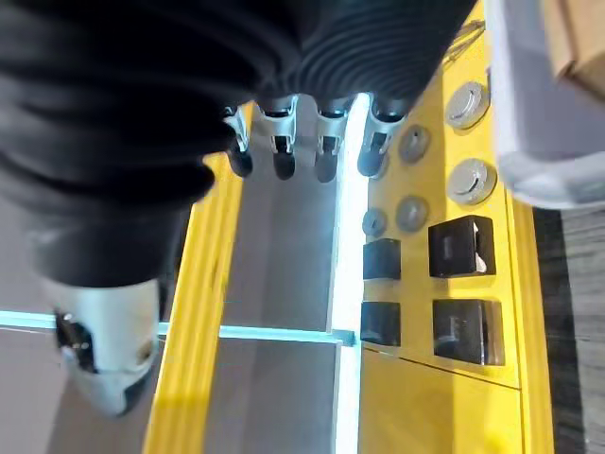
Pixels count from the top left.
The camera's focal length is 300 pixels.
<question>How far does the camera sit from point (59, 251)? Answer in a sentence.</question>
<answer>From where the picture was taken, point (59, 251) is about 3.1 in away.</answer>
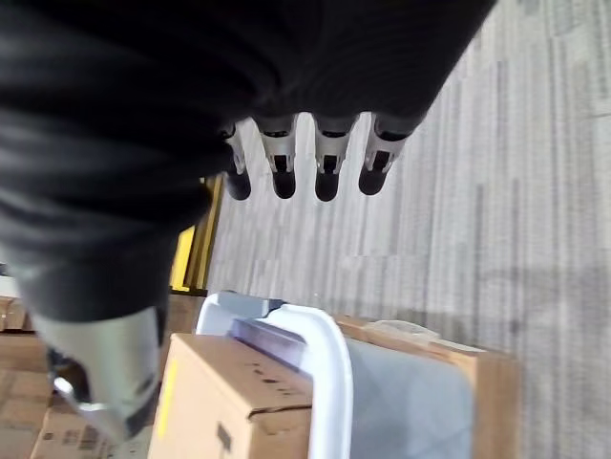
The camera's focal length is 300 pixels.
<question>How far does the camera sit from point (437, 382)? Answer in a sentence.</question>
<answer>From where the picture was taken, point (437, 382) is about 14.5 in away.</answer>
